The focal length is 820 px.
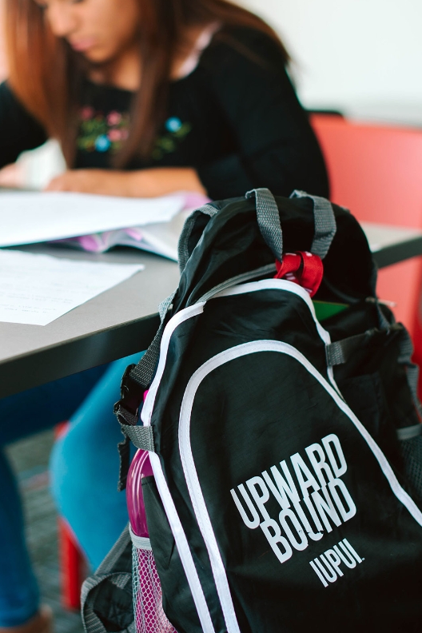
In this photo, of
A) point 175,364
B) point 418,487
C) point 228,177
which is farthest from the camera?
point 228,177

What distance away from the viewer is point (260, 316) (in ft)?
1.99

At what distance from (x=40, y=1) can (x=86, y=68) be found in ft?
0.45

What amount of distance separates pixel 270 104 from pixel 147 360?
0.73m

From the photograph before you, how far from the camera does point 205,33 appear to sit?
1.32 meters

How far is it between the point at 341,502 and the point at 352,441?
0.15ft

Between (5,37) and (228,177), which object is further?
(5,37)

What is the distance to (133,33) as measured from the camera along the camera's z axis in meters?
1.34

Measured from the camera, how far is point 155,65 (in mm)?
1290

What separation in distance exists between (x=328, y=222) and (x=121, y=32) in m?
0.77

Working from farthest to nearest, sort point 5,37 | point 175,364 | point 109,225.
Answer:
point 5,37 → point 109,225 → point 175,364

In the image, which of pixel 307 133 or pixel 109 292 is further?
pixel 307 133

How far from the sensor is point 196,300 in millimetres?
583

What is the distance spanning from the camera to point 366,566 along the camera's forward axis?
60cm

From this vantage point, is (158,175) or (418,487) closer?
(418,487)

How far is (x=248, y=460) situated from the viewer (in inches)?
22.9

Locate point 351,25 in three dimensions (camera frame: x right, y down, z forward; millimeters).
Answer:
(722, -1493, 4178)

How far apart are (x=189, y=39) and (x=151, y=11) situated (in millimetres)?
85

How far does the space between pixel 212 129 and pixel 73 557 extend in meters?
0.72

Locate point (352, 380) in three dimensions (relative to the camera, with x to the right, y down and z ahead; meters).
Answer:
(0.11, 0.05, 0.66)

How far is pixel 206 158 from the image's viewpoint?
1316mm

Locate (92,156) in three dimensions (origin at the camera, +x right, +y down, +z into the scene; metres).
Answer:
(-0.20, -0.27, 1.36)

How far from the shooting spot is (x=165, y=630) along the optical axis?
1.97ft
